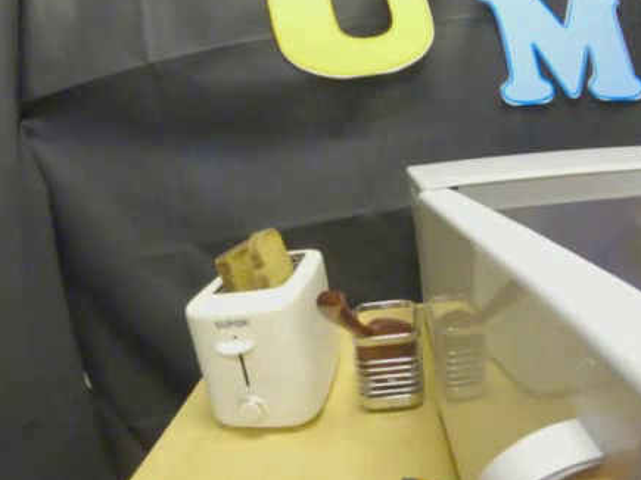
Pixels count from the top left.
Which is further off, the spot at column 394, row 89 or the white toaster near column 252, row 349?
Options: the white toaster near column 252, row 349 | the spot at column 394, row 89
the spot at column 394, row 89
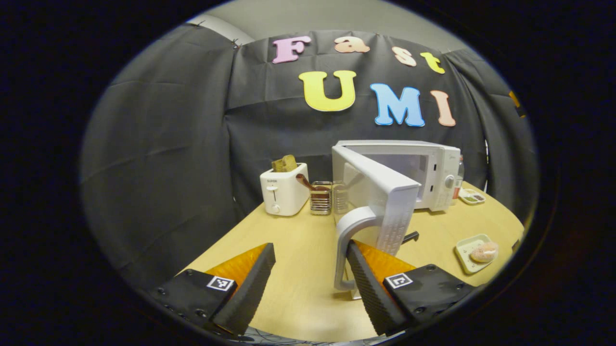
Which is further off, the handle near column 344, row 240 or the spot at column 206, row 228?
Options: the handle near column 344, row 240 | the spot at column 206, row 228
the spot at column 206, row 228
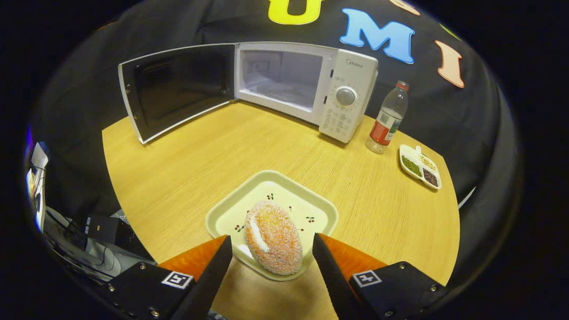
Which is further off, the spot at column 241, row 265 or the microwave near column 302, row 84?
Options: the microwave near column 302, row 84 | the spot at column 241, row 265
the microwave near column 302, row 84
